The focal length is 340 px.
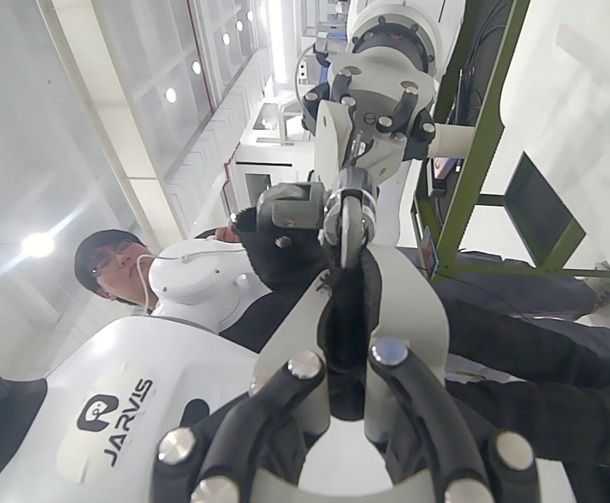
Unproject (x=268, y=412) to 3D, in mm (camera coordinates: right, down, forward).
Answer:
(-8, 35, 72)

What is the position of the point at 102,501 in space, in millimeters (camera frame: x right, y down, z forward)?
(-155, 190, 249)

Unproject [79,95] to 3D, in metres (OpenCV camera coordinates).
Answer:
(-2.701, -1.866, 4.361)

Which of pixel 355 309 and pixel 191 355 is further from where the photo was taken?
pixel 191 355

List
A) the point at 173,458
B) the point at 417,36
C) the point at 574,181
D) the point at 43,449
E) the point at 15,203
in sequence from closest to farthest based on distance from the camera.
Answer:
1. the point at 173,458
2. the point at 417,36
3. the point at 43,449
4. the point at 574,181
5. the point at 15,203

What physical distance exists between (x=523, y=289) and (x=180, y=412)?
3.644 feet

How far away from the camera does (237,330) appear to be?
0.505 m

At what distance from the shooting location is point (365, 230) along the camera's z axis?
122 mm

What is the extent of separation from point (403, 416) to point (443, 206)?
0.953 m

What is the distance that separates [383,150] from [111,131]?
546.8 cm

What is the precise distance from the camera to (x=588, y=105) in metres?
0.324

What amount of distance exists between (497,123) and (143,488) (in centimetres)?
73.2

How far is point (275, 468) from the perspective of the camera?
0.070 metres

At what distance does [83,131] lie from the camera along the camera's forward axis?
460.5cm

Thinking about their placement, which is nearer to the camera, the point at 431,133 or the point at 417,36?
the point at 431,133

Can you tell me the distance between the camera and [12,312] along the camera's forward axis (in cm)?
391.3

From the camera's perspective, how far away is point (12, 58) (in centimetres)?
371.3

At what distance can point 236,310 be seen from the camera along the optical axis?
1.727 feet

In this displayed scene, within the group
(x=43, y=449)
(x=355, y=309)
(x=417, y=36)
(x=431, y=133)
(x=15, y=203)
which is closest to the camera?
(x=355, y=309)

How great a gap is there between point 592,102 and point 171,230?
5.968m

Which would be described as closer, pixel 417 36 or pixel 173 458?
pixel 173 458

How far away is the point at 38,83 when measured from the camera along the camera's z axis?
4.001 meters

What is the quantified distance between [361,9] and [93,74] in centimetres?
516.7
